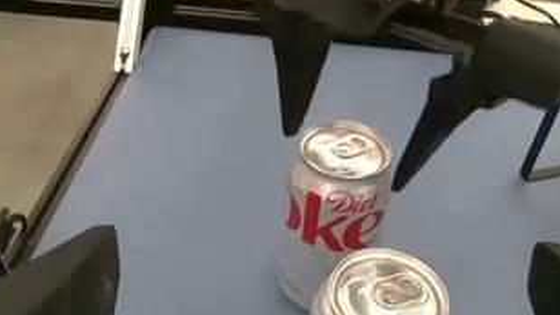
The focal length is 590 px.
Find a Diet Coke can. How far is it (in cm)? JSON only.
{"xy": [339, 208], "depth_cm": 33.7}
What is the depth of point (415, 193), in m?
0.507
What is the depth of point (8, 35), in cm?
230.9
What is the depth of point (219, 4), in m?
0.737
